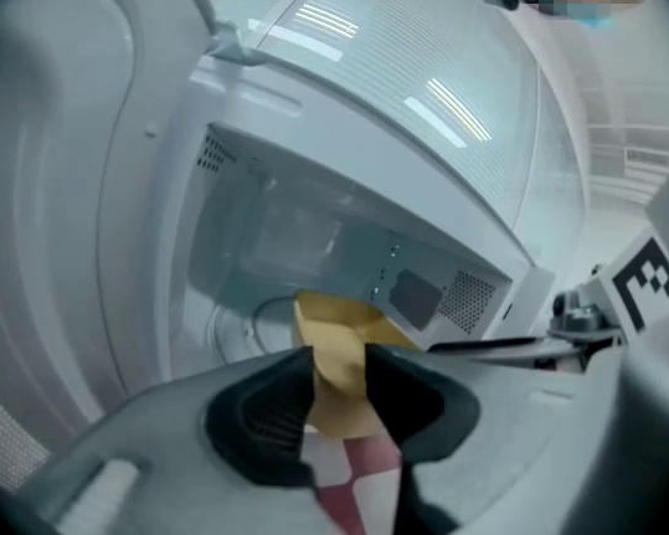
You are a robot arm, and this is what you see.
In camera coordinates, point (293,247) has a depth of 36 cm.
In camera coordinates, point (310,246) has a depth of 37 cm.
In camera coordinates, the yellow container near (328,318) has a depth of 19 cm.
